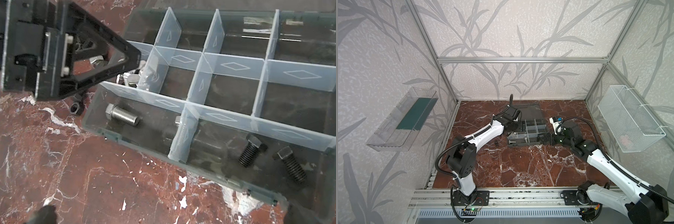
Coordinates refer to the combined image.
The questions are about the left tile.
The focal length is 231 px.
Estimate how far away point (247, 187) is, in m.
0.217
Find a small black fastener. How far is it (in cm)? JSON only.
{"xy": [77, 107], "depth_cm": 40.4}
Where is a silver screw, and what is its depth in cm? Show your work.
Location: (122, 114)
Opposite edges: (105, 109), (140, 120)
Size in pixels = sqrt((140 - 105)^2 + (120 - 109)^2) = 37 px
Physical size ≈ 5.5 cm
Distance from the camera = focal length * physical size / size in pixels = 231 * 5.5 / 37 = 34.3 cm
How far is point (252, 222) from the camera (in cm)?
24.4
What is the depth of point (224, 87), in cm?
31.5
